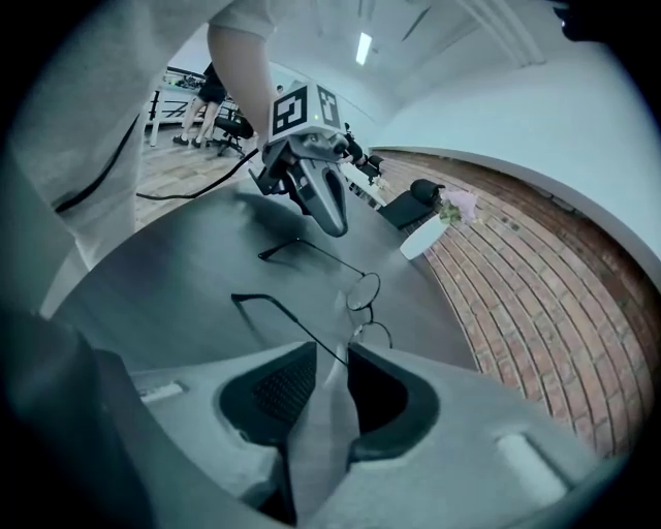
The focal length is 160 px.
distant one of pixel (386,323), pixel (232,147) = pixel (232,147)
depth difference (pixel (388,258) farther than pixel (363,322)) (millimetres) = 225
pixel (327,383) range from camera (millimetres) = 121
lens-to-pixel (329,402) distance (millimetres) = 109
camera depth of pixel (411,344) (millimetres) = 229
